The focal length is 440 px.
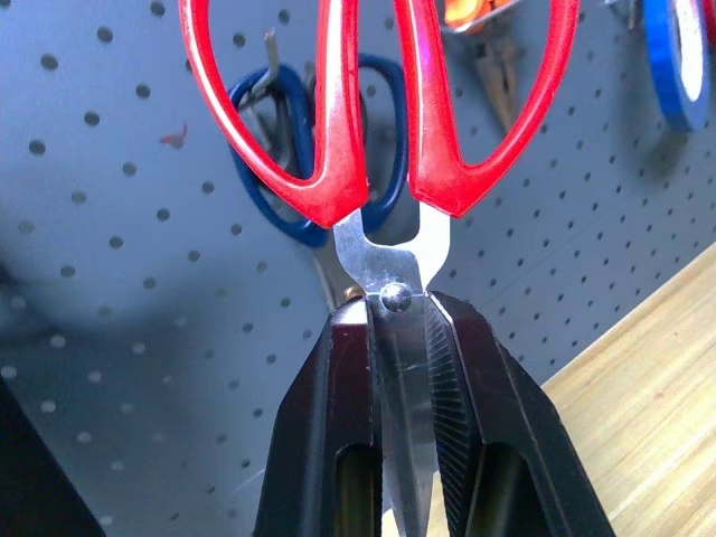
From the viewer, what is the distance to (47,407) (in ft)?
0.69

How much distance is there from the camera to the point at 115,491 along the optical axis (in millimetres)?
237

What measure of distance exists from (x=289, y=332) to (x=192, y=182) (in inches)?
3.70

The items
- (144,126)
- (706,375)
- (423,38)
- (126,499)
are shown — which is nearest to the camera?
(423,38)

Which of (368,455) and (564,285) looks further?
(564,285)

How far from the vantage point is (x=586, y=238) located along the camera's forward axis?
31.8 centimetres

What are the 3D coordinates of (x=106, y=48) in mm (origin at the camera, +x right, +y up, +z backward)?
(-101, 92, -178)

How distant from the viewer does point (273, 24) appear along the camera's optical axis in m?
0.20

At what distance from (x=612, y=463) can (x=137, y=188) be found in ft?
1.04

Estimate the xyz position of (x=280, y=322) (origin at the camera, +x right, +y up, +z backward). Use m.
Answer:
(-0.041, -0.028, -0.241)

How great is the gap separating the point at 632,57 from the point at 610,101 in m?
0.03

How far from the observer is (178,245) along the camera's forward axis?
20.9 centimetres

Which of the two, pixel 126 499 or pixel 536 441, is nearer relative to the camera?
pixel 536 441

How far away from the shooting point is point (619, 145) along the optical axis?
30.3 centimetres

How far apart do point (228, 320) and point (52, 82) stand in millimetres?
128

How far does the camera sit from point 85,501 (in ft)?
0.76

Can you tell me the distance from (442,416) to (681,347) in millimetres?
330

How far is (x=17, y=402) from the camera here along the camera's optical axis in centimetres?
20.1

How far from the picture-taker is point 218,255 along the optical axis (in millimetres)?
217

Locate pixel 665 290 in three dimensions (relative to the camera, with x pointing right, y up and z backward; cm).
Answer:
(26.4, -1.5, -36.9)

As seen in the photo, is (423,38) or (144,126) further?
(144,126)

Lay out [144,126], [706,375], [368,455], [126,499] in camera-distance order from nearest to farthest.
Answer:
[368,455]
[144,126]
[126,499]
[706,375]

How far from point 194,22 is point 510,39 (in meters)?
0.20
